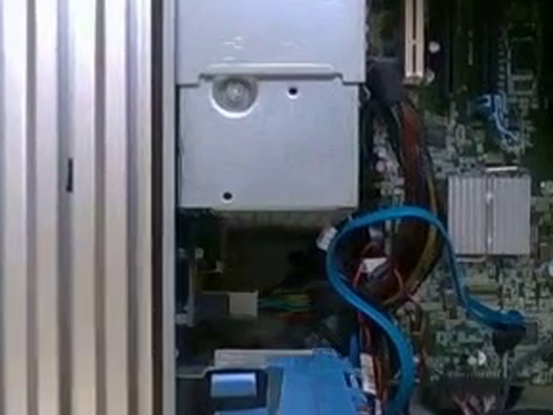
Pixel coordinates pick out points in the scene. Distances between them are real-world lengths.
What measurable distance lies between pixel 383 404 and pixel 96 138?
219 mm

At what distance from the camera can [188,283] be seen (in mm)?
286

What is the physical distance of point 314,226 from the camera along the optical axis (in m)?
0.36

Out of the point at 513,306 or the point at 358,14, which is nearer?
the point at 358,14

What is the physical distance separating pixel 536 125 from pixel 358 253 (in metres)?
0.13

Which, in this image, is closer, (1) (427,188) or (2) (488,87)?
(1) (427,188)

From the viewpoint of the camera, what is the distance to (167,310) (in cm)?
25.7

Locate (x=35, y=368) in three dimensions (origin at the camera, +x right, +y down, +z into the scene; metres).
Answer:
(-0.137, 0.091, 0.419)

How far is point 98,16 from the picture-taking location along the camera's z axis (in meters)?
0.44

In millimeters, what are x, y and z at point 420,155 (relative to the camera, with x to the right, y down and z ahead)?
(64, -22, 347)

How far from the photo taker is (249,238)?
1.327 ft

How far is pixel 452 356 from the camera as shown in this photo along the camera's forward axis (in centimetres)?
40.4

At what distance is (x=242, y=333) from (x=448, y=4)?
0.21 metres

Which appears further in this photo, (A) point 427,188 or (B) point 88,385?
(B) point 88,385

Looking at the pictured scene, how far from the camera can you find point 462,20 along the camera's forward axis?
1.377ft

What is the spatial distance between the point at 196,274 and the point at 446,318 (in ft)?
0.56

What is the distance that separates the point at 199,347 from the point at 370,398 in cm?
8.8

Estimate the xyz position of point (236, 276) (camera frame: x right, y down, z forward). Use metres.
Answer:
(-0.022, 0.037, 0.404)

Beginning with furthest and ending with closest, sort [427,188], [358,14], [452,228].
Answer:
[452,228], [427,188], [358,14]

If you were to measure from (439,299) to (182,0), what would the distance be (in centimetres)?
21.8

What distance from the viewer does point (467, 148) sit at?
41.4 cm

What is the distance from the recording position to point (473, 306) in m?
0.39

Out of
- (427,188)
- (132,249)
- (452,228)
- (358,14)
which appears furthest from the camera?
(132,249)
